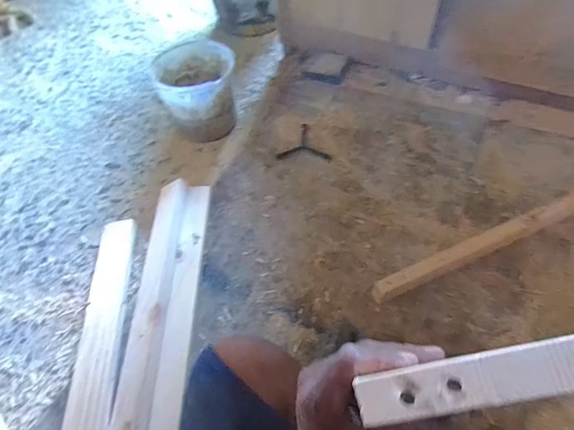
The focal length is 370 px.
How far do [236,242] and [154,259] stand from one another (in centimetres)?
16.7

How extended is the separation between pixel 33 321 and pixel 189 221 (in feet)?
1.184

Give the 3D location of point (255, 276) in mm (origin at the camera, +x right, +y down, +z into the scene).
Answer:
(-65, 125, 752)

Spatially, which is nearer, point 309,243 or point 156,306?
point 156,306

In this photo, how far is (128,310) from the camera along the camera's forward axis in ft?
2.347

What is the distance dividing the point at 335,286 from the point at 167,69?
717 millimetres

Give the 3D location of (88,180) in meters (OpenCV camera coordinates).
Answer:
(-0.505, -0.087, 0.942)

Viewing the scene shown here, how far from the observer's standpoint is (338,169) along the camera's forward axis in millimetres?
884

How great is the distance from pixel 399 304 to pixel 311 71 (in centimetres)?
74.0

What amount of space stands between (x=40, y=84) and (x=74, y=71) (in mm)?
109

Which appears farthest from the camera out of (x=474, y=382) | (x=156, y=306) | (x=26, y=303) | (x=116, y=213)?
(x=116, y=213)

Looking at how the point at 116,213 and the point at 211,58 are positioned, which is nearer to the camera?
the point at 116,213

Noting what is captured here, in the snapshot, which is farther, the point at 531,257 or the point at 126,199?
the point at 126,199

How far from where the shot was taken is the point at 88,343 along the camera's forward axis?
65.3cm

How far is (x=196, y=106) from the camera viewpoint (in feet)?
2.952

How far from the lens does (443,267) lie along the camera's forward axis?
686mm

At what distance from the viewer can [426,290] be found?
27.82 inches

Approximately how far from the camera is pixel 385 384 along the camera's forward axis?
0.737ft

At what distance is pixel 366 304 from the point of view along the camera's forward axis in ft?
2.314

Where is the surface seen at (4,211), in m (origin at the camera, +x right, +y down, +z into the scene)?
(-0.682, -0.008, 0.894)

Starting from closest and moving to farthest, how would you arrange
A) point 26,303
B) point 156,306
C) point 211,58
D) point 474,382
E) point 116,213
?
point 474,382 → point 156,306 → point 26,303 → point 116,213 → point 211,58

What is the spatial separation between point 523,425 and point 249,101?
0.980 metres

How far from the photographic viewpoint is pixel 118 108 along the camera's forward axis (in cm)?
110.0
